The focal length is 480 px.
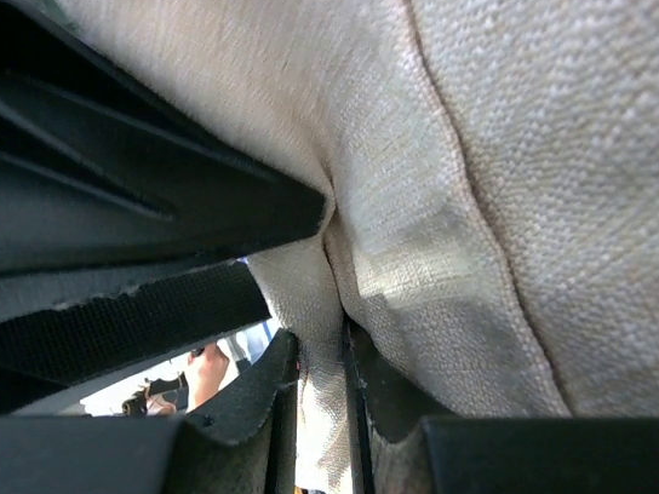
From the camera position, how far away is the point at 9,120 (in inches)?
3.37

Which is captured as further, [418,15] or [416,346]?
[416,346]

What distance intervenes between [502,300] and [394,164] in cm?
3.1

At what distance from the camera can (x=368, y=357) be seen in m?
0.111

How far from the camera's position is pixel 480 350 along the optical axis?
8.3 cm

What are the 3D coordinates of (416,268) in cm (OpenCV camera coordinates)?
(1.7, 0.4, 9.5)

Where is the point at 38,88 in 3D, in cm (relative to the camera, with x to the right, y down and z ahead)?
(-6.2, -3.4, 10.1)

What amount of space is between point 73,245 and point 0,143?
2.6 cm

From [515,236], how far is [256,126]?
0.199ft

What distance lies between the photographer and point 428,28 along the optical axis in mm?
70

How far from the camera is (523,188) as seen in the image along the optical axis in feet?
0.217

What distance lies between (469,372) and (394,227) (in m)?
0.032

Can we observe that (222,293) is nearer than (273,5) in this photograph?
No

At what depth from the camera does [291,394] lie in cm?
9.4

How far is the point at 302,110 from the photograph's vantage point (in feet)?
0.337

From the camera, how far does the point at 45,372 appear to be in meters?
0.109

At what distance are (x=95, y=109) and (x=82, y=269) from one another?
41 mm

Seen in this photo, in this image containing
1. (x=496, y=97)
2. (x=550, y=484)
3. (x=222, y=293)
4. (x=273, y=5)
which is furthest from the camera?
(x=222, y=293)

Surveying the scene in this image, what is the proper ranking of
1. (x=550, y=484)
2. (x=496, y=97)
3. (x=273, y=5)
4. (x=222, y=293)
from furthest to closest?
1. (x=222, y=293)
2. (x=273, y=5)
3. (x=496, y=97)
4. (x=550, y=484)

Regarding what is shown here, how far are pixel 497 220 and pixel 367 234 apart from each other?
0.129ft

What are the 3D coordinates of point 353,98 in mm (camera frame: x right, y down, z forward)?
(4, -28, 90)

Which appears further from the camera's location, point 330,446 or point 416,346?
point 330,446

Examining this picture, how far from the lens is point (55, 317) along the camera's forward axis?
0.380 ft
